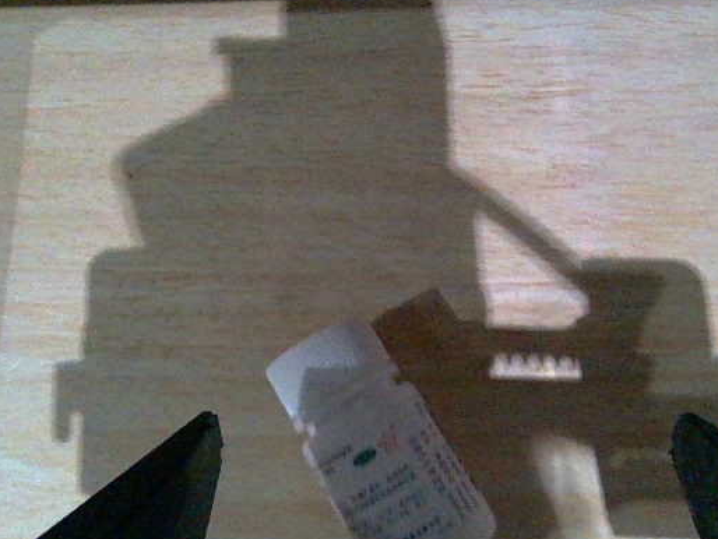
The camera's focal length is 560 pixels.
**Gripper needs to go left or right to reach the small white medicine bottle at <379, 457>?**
Left!

